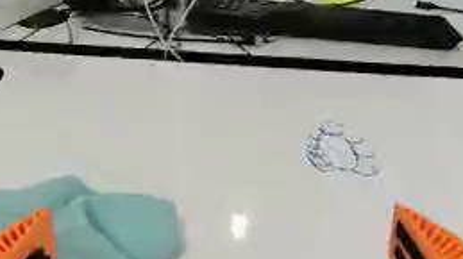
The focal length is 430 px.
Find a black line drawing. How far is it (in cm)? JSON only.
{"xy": [333, 152], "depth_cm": 47.7}
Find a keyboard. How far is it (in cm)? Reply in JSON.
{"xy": [233, 15], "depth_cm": 70.9}
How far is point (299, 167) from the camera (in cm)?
45.7
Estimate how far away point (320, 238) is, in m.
0.378
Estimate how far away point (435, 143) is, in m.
0.490
